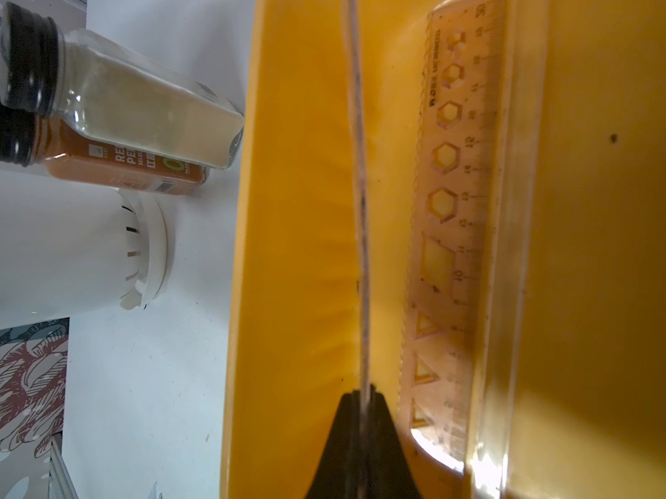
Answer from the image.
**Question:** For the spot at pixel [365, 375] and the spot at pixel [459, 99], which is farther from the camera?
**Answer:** the spot at pixel [365, 375]

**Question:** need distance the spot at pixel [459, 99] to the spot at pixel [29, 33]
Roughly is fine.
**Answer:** 19cm

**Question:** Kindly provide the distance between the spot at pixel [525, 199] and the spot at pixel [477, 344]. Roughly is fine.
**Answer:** 5cm

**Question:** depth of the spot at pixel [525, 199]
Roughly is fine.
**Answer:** 9cm

